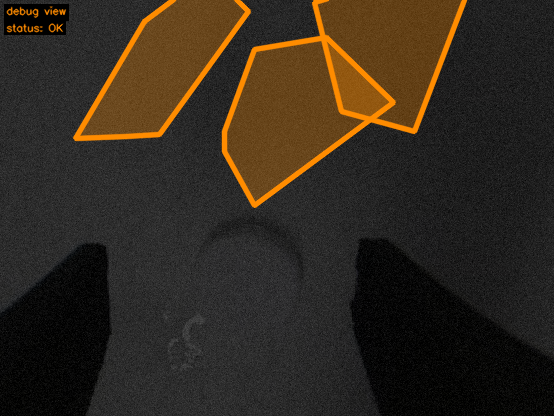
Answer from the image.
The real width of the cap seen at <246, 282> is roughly 0.037 m.
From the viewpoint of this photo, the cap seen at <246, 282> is 0.179 m away.
